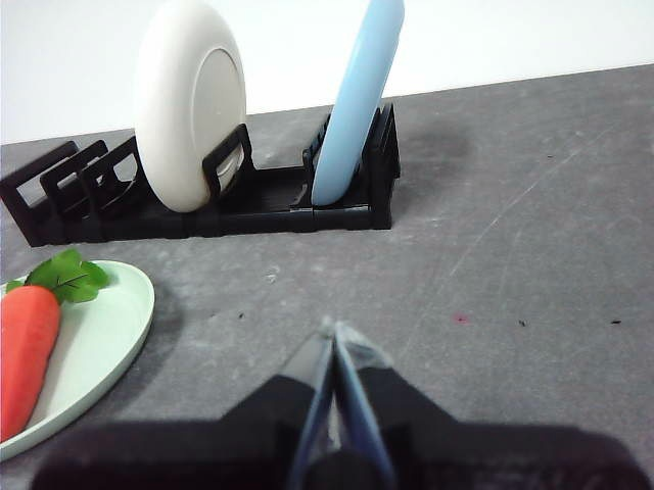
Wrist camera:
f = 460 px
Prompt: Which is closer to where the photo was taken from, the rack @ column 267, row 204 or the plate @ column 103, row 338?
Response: The plate.

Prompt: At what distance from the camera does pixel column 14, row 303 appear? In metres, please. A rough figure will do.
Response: Around 0.33 metres.

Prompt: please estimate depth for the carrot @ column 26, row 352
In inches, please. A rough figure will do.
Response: Around 12 inches.

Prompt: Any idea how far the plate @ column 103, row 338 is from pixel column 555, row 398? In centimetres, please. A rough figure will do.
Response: Around 31 centimetres.

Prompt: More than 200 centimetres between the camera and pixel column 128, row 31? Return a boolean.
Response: False

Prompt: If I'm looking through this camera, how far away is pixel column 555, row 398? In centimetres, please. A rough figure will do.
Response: Around 24 centimetres.

